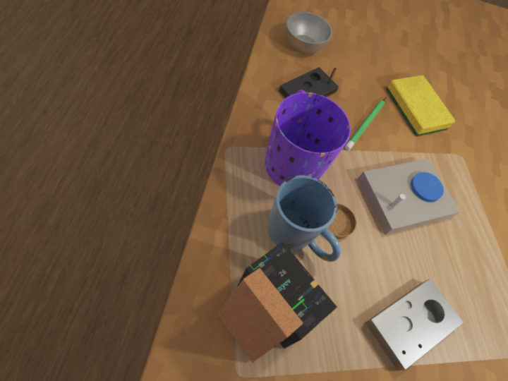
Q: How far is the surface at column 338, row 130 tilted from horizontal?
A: 88 deg
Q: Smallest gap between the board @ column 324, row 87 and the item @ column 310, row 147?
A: 43 millimetres
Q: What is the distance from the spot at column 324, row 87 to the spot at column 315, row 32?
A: 136 millimetres
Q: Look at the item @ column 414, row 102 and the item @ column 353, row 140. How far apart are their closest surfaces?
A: 13 millimetres
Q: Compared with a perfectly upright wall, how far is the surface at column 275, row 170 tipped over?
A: 4 deg
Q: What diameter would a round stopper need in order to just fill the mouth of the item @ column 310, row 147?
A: 96 millimetres
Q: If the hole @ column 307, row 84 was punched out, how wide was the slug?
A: 15 millimetres
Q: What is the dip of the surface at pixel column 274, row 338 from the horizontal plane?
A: 77 deg
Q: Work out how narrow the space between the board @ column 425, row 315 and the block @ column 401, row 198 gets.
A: 76 millimetres
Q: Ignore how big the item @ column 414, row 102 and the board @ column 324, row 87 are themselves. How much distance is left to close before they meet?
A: 98 millimetres
